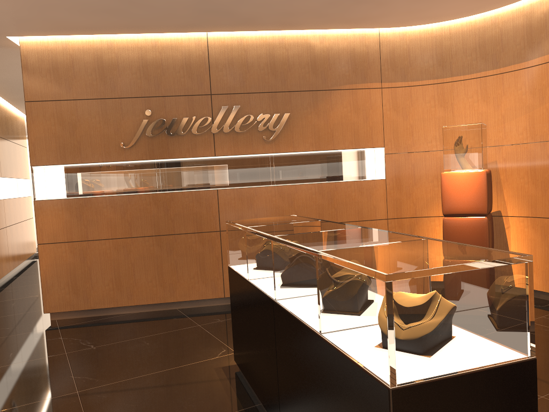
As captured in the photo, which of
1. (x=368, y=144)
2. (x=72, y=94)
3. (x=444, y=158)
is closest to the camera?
(x=444, y=158)

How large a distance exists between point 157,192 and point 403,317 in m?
4.61

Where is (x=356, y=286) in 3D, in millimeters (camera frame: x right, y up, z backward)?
(298, -290, -1721)

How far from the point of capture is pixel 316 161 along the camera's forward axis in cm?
596

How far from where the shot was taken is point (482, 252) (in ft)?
5.94

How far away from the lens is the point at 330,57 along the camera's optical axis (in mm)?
5908

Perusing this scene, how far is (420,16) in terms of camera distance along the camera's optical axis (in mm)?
5522

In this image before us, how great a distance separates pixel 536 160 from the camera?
207 inches

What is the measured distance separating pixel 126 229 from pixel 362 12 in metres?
3.69

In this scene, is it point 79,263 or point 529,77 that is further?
point 79,263

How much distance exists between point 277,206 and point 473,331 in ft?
14.3

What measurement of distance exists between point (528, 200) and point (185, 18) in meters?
4.31

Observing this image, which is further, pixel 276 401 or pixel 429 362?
pixel 276 401

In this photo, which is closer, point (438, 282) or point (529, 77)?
point (438, 282)

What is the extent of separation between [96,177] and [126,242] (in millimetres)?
849

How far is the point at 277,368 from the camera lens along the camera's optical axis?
2.76 m

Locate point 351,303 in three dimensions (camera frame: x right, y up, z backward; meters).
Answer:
(0.29, -0.36, -1.77)

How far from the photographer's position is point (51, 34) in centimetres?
535

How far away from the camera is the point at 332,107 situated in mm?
5944

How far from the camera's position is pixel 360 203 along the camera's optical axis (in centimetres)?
605

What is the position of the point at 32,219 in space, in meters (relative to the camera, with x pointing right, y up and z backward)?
(-5.73, -0.32, -11.25)

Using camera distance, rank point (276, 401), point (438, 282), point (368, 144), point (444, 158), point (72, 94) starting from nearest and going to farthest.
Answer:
point (438, 282), point (276, 401), point (444, 158), point (72, 94), point (368, 144)

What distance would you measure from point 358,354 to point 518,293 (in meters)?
0.61
